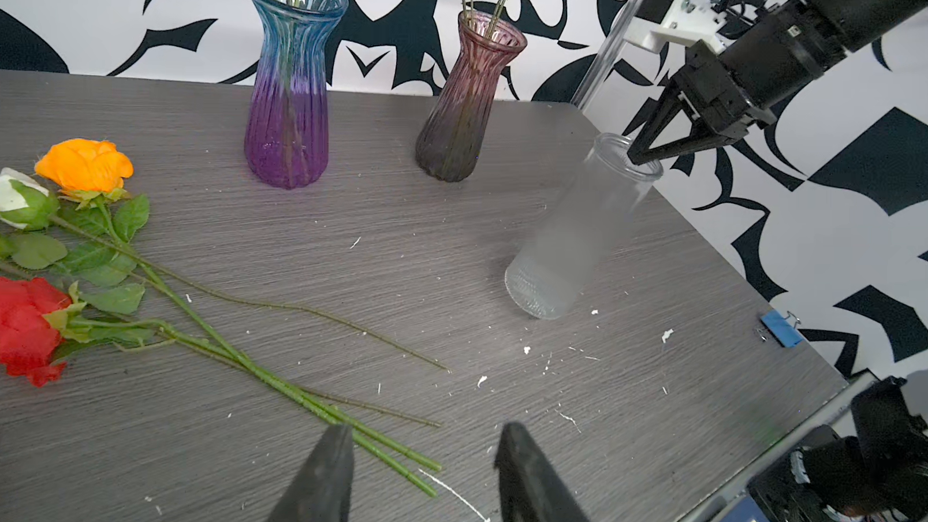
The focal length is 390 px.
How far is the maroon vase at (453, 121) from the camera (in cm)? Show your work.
True size ≈ 20.0 cm
Edge pixels: (431, 174), (489, 39)
Apparent size = √((489 − 431)² + (174 − 39)²) = 147 px
Distance = focal length × true size ÷ apparent size = 390 × 20.0 ÷ 147 = 53.1 cm
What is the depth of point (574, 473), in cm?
38.1
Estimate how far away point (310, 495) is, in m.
0.070
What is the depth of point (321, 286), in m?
0.435
